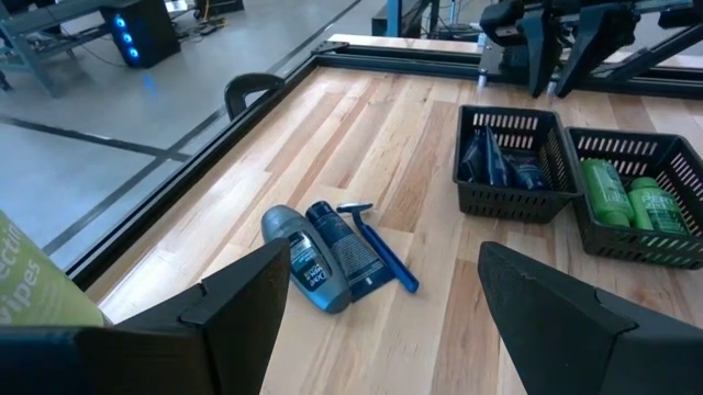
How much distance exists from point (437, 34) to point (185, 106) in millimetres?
1850

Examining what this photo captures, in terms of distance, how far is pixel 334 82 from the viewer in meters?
0.637

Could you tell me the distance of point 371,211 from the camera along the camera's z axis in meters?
0.386

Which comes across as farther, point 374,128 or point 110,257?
point 374,128

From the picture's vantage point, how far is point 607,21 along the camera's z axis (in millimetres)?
304

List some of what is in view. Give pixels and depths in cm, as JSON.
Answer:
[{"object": "blue razor", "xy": [385, 252], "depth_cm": 33.0}]

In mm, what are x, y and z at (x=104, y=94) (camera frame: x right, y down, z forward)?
(-1981, -841, 2806)

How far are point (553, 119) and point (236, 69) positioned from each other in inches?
121.14

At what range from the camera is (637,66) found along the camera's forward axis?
52.1 cm

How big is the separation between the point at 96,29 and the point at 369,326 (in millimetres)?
4176

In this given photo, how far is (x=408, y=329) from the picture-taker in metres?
0.283

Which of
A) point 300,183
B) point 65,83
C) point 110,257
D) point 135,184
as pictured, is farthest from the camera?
point 65,83

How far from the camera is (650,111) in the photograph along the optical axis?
0.506m

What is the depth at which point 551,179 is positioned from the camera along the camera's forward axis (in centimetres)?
37.2

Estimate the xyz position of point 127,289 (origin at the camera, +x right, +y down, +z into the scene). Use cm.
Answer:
(-20.8, 8.2, 32.6)

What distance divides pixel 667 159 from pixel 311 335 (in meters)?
0.401

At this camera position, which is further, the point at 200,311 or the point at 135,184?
the point at 135,184

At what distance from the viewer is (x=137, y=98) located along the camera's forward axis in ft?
8.943
